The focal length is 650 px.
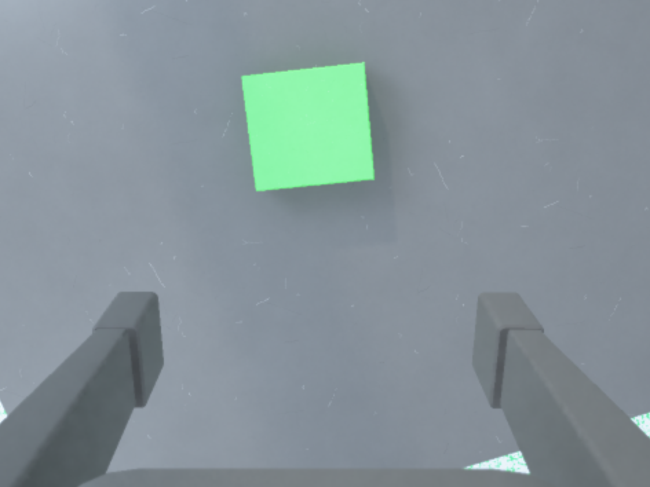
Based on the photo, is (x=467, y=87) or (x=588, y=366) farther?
(x=588, y=366)

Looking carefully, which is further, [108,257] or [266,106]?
[108,257]

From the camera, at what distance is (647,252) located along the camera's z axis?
416mm

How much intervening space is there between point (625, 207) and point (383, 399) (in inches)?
7.91

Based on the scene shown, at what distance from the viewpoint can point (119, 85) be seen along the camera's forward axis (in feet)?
1.31

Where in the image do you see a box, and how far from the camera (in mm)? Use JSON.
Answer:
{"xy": [309, 127], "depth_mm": 382}

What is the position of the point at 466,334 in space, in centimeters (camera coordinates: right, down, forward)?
(9.4, 6.1, 43.1)

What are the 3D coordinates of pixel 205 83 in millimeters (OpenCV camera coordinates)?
(-74, -99, 399)

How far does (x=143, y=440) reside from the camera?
454 millimetres

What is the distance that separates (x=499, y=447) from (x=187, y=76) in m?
0.32

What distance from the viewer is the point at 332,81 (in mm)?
376

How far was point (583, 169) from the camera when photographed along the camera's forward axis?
0.41 m

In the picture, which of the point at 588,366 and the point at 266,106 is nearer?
the point at 266,106

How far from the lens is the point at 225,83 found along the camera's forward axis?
0.40 metres

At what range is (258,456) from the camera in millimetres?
454

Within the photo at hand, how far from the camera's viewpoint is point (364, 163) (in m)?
0.39

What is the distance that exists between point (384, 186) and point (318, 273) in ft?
0.23

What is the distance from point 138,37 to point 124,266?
14.6 centimetres
